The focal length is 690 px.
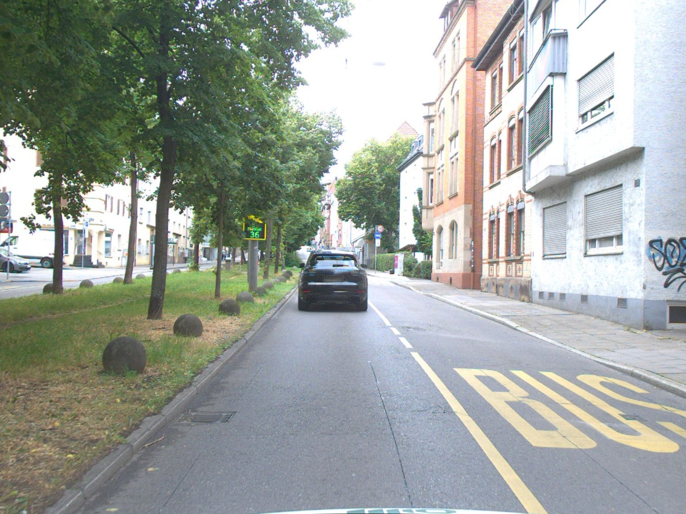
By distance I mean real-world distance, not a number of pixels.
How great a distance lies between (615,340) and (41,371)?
10.2m

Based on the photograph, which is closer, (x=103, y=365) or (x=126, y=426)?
(x=126, y=426)

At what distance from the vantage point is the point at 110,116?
42.0 feet

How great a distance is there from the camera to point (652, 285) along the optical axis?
14.5m

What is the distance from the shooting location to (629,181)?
15.7m

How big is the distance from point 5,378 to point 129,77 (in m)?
7.61

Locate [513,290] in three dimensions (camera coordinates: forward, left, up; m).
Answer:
(25.40, -6.31, -1.19)

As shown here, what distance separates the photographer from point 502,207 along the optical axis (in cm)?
2745

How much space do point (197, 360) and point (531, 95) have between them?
56.0 ft

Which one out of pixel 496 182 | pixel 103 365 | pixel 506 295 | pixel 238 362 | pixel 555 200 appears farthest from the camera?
pixel 496 182

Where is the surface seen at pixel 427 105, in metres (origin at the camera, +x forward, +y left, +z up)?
(44.43, -5.43, 9.31)

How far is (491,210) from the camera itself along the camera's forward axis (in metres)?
30.2

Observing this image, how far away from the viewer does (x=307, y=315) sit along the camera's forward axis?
17.8 meters

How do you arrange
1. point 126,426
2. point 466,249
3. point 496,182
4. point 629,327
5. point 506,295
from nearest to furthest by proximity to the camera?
point 126,426, point 629,327, point 506,295, point 496,182, point 466,249

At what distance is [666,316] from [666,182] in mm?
2784

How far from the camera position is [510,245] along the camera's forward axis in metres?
26.6

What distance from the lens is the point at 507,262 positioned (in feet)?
87.0

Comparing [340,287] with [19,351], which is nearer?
[19,351]

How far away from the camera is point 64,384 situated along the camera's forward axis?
23.8 feet

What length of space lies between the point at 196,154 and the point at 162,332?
14.1ft

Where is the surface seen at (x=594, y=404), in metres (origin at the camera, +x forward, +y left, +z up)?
(7.52, -2.75, -1.55)

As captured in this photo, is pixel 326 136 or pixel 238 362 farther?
pixel 326 136

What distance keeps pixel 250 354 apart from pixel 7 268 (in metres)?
28.6
